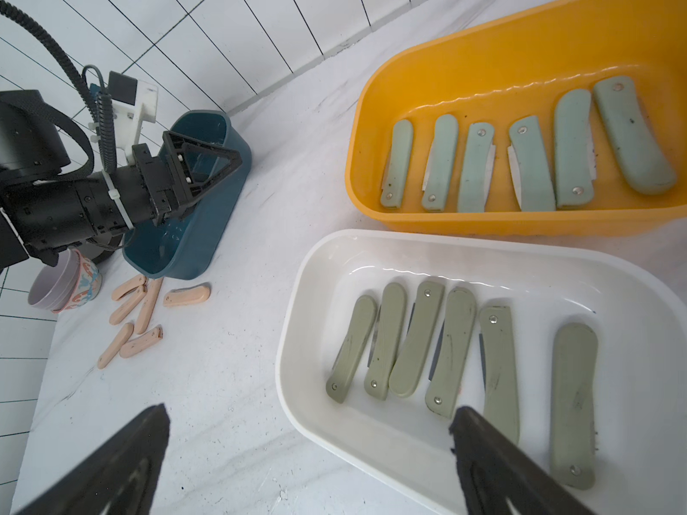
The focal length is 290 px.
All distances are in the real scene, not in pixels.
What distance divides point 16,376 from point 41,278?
0.728ft

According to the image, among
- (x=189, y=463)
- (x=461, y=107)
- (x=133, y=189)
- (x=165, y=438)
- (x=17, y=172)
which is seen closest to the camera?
(x=165, y=438)

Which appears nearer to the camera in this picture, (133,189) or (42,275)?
(133,189)

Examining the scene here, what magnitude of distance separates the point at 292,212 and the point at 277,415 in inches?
9.00

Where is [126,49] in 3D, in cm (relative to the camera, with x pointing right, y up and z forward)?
(-33.8, 30.2, 40.7)

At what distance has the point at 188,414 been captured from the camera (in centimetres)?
35.9

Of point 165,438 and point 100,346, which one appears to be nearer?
point 165,438

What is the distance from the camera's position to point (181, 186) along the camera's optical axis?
26.1cm

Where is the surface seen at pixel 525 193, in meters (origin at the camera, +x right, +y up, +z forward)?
(0.149, 0.050, 0.262)

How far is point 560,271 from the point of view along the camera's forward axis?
214mm

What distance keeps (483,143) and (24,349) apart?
921mm

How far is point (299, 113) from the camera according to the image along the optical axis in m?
0.424

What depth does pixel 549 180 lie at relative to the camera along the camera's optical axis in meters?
0.256

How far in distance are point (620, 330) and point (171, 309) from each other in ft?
1.658

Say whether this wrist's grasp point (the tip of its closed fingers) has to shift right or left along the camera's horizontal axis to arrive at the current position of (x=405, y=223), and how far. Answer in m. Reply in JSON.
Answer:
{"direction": "right", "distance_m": 0.061}

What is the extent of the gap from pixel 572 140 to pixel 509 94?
74 mm

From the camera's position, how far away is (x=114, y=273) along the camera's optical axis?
0.527m

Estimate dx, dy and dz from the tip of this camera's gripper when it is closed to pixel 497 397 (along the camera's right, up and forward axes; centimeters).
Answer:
(12.5, -4.8, 13.8)

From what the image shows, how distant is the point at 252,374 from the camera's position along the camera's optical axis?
33.6 cm

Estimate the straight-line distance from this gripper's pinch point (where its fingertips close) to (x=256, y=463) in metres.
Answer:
0.276

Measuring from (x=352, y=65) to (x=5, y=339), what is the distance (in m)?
0.851

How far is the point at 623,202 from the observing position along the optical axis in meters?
0.240

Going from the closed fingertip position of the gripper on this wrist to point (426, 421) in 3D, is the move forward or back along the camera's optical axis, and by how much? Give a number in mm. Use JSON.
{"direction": "forward", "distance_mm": 155}

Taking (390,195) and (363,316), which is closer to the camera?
(363,316)

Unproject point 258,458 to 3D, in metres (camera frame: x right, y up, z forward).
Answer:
(-0.094, -0.205, 0.304)

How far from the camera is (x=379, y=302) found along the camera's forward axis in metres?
0.292

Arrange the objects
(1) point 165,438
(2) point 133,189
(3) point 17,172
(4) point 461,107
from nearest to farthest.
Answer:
(1) point 165,438, (3) point 17,172, (2) point 133,189, (4) point 461,107
